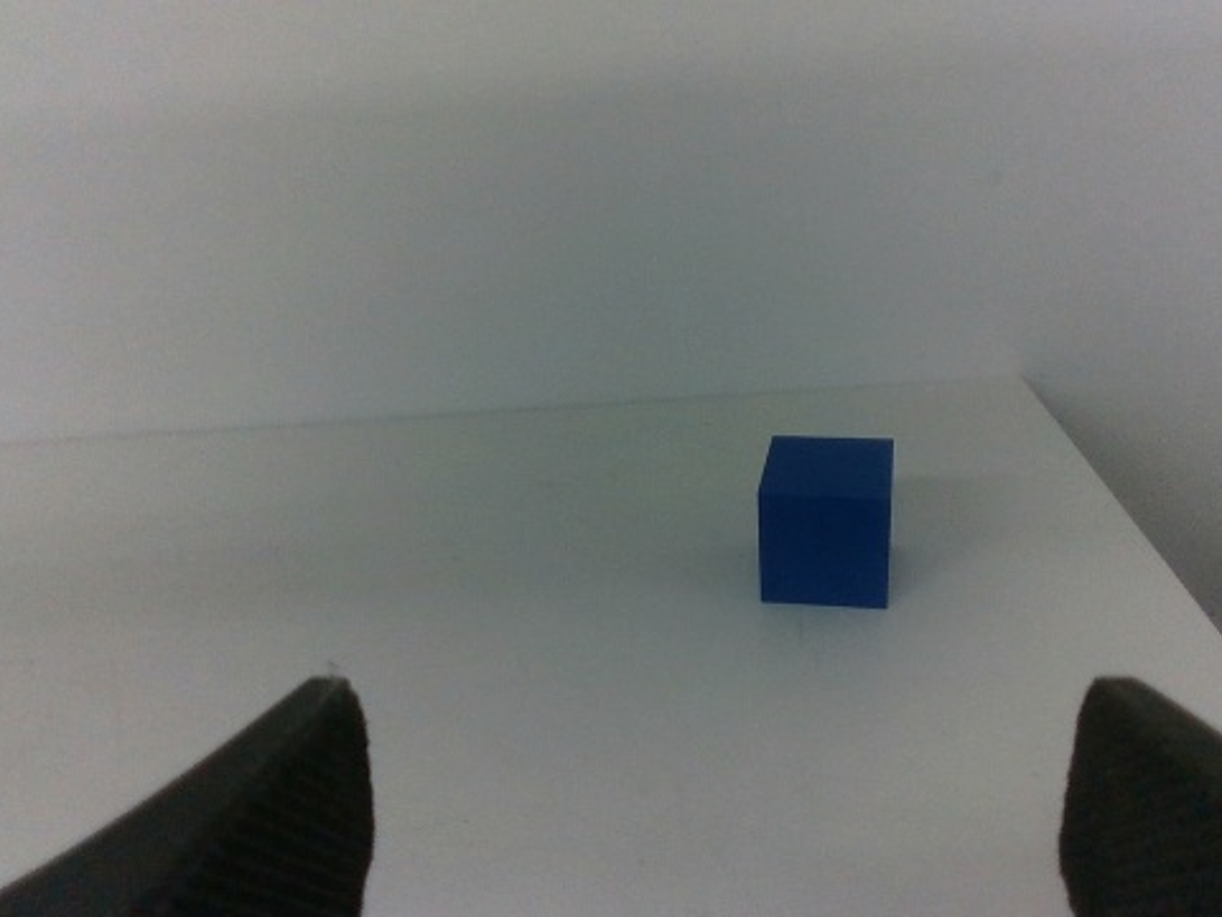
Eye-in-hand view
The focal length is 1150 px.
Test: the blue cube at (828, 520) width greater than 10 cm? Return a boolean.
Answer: False
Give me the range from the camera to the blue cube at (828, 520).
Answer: 0.441 m
